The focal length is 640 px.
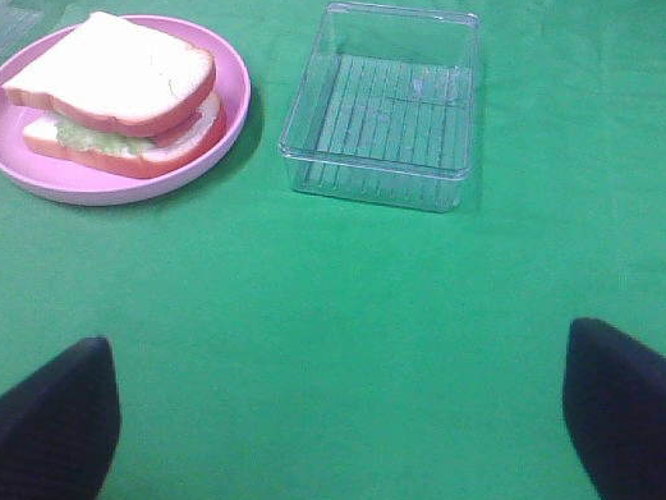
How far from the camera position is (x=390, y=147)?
0.50 meters

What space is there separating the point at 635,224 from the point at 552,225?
0.06m

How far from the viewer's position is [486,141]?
1.660 ft

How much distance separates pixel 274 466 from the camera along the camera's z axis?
0.35m

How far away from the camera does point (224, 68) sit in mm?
522

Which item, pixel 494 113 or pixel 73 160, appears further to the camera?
pixel 494 113

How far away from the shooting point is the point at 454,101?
0.53 meters

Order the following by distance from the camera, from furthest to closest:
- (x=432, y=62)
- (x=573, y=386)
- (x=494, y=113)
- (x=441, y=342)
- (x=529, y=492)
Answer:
1. (x=432, y=62)
2. (x=494, y=113)
3. (x=441, y=342)
4. (x=529, y=492)
5. (x=573, y=386)

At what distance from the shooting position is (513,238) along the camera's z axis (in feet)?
1.46

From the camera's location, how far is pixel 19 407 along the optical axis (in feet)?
0.30

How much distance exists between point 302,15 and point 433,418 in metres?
0.41

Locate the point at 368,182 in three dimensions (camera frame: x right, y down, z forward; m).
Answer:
(0.025, -0.048, 0.449)

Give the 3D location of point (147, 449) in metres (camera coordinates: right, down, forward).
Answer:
(-0.101, 0.108, 0.358)

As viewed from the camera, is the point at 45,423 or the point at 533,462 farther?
the point at 533,462

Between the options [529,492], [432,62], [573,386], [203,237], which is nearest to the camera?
[573,386]

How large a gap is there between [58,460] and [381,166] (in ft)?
1.15

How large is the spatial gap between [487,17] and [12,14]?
454 mm

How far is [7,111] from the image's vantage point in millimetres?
490

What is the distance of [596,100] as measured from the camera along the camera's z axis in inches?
21.22

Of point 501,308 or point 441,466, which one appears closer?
point 441,466

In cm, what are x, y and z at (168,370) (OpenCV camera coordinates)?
(-9.7, 7.1, 38.4)

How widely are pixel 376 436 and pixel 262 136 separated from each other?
0.829 feet

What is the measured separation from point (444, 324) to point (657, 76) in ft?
1.09
